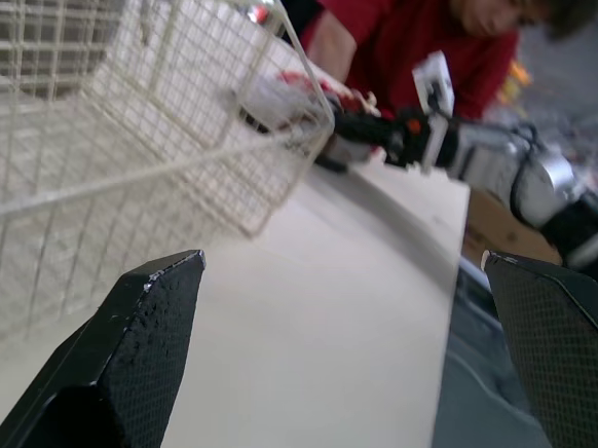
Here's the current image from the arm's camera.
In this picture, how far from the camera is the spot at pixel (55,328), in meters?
Somewhere near 0.18 meters.
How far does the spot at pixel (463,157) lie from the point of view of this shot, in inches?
Estimated at 16 inches.
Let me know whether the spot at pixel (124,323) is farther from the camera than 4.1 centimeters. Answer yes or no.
Yes.
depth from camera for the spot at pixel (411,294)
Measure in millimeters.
Close to 344 millimeters.
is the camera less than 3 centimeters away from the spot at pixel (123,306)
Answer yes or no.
No.
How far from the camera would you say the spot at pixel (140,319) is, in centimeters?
Roughly 7 centimeters.
